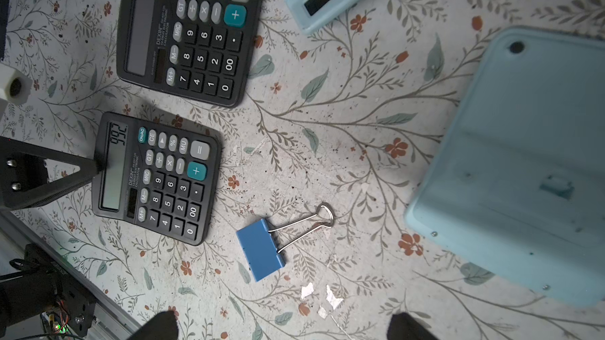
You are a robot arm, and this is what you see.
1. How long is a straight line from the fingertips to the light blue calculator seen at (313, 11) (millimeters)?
205 millimetres
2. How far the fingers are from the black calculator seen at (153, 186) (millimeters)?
246 millimetres
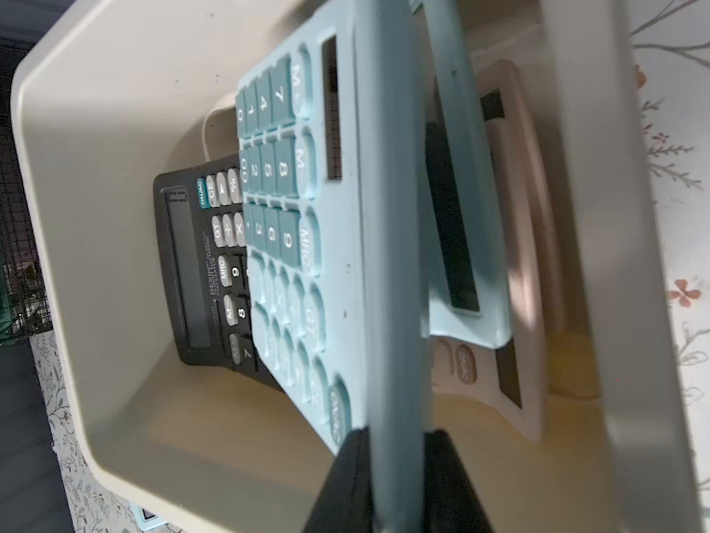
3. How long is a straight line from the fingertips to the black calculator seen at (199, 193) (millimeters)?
202 millimetres
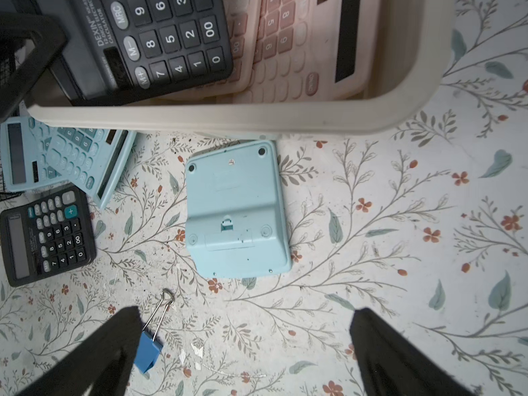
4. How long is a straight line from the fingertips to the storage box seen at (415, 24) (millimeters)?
142 millimetres
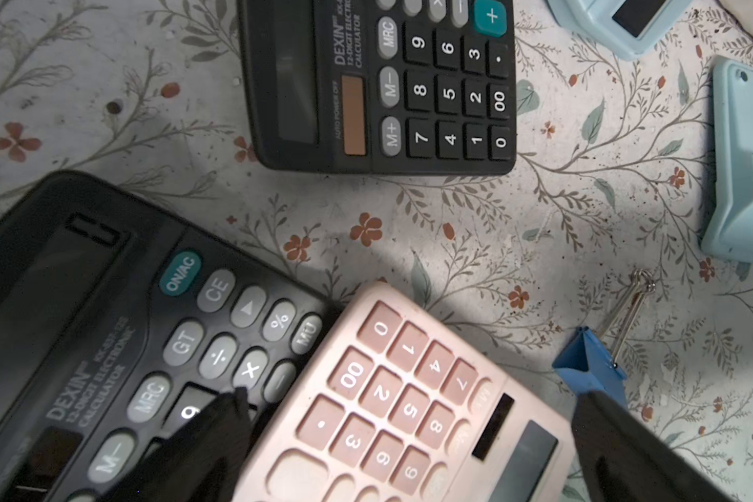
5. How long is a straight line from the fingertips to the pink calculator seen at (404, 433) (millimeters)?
79 millimetres
